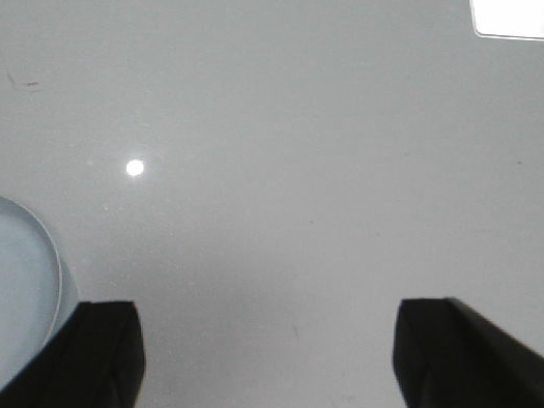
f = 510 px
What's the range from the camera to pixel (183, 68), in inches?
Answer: Approximately 19.0in.
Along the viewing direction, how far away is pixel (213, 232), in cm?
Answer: It's roughly 41.2cm from the lens.
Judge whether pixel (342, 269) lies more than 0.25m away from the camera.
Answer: yep
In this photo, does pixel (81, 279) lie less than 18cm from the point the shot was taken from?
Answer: nope
